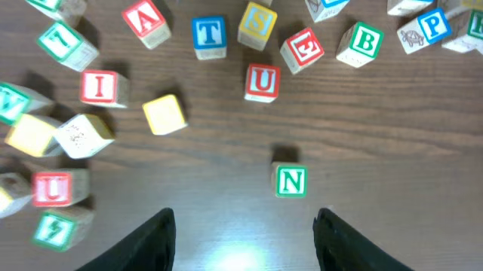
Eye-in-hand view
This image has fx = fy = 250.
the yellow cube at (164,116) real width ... 3 cm
